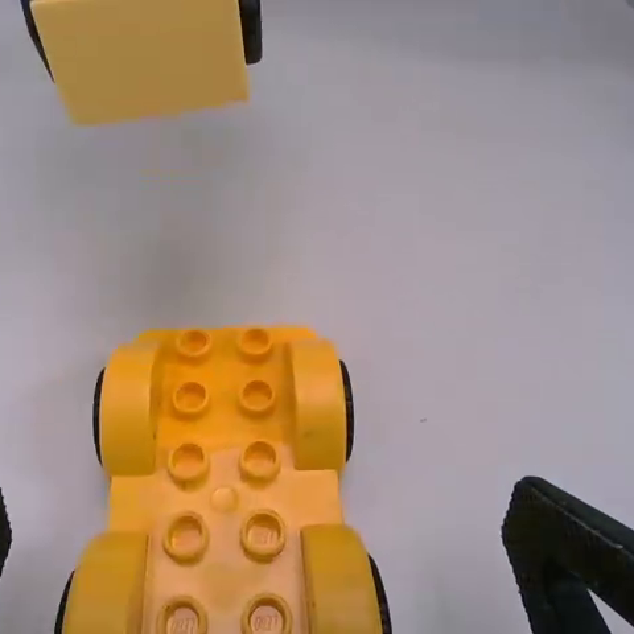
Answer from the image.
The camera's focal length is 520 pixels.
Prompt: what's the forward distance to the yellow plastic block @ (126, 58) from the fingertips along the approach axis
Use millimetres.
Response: That'd be 24 millimetres.

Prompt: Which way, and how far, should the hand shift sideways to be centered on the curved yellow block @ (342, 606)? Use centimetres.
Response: 1.5 centimetres right, roughly.

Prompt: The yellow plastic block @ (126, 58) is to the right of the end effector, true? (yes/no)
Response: no

